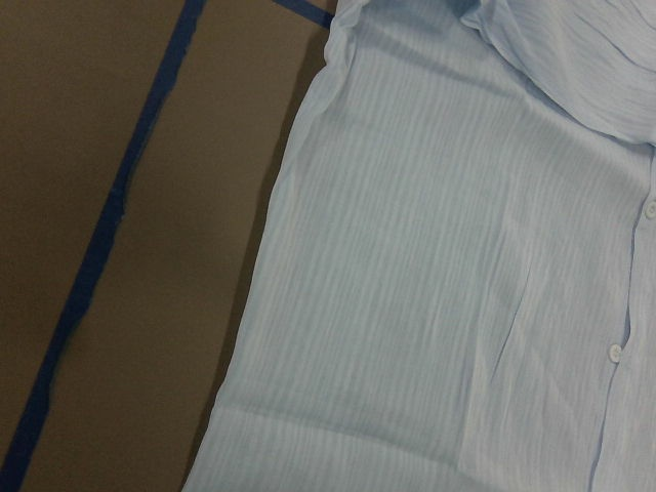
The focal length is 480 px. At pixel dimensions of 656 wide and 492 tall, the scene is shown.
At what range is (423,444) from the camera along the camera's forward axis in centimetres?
27.0

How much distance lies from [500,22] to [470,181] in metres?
0.117

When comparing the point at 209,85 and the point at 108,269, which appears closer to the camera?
the point at 108,269

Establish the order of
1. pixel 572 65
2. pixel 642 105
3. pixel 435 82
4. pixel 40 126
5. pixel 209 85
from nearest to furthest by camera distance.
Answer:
pixel 40 126 < pixel 209 85 < pixel 435 82 < pixel 572 65 < pixel 642 105

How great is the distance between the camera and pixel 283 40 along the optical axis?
0.869 ft

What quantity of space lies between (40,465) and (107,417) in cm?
3.2

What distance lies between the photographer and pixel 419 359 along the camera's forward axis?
0.901 feet

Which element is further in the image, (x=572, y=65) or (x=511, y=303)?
(x=572, y=65)

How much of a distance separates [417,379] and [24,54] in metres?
0.258

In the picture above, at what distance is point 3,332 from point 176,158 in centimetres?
10.9

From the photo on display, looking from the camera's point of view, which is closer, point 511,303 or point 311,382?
point 311,382

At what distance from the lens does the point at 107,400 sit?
0.217m

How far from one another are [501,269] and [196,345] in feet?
0.623

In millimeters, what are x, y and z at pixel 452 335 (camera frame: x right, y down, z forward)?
(74, 52, 284)

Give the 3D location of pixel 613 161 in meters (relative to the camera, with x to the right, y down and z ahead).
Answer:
(0.207, -0.063, 0.345)

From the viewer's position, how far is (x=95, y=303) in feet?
0.718

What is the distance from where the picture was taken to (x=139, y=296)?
0.740 ft

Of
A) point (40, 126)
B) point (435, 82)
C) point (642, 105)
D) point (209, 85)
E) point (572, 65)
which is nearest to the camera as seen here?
point (40, 126)

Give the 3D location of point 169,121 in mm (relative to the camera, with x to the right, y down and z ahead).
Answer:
(-79, -64, 238)

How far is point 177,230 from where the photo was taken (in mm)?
235

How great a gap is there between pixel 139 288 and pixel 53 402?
2.38 inches

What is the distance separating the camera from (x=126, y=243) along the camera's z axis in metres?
0.226

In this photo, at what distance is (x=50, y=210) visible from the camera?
0.708ft
